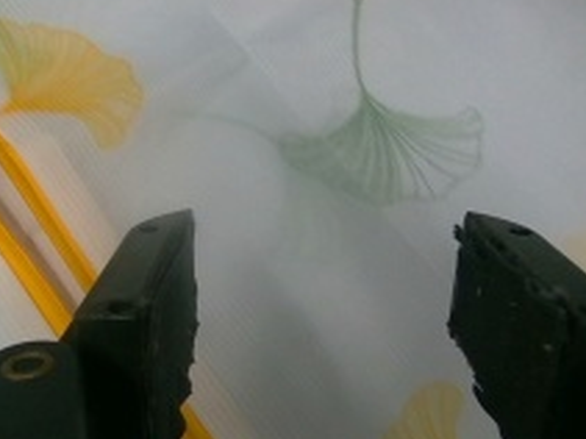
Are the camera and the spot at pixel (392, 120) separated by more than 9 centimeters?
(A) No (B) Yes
B

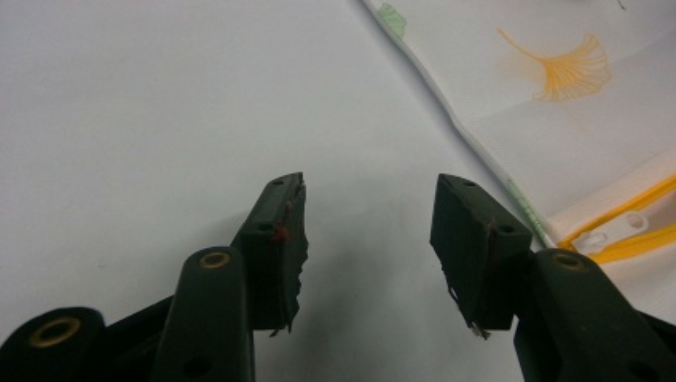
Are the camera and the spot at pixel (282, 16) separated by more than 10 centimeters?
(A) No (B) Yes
B

